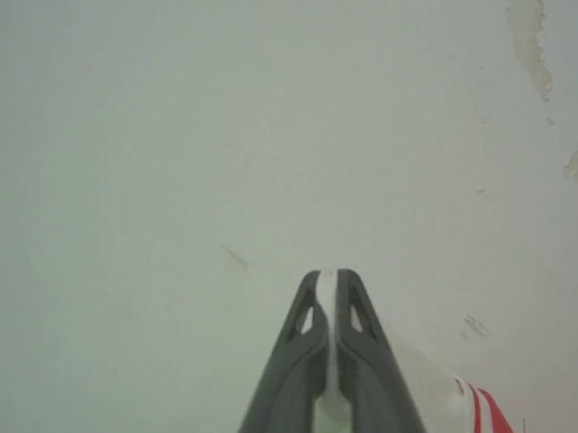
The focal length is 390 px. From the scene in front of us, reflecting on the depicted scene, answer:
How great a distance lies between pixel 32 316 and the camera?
0.187 m

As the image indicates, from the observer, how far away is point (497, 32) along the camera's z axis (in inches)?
7.15

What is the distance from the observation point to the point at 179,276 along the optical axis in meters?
0.174

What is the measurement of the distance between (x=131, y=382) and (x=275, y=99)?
13.9 cm

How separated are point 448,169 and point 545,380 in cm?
12.4

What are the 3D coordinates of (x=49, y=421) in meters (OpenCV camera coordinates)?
(-0.103, 0.089, 0.171)

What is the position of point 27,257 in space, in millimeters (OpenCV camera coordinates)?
(-121, 19, 194)

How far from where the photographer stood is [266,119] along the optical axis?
17.5cm

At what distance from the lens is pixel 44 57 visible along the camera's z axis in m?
0.207

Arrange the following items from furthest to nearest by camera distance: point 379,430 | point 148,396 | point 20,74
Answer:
point 20,74 → point 148,396 → point 379,430

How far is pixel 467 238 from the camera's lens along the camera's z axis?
0.582ft

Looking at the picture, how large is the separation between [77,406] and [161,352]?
1.68 inches

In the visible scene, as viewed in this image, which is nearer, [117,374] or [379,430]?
[379,430]

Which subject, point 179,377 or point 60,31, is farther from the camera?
point 60,31

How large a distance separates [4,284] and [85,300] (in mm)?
40

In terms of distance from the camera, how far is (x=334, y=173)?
17.5 centimetres

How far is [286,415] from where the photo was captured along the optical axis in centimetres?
6.2

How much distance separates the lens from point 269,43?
201 millimetres

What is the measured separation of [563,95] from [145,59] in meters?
0.210

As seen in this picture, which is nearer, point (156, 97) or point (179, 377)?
point (179, 377)

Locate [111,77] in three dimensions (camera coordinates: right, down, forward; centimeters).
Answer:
(-8.6, -6.8, 20.8)

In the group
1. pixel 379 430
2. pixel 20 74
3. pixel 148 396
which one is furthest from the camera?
pixel 20 74

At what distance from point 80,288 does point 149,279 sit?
3.4 cm
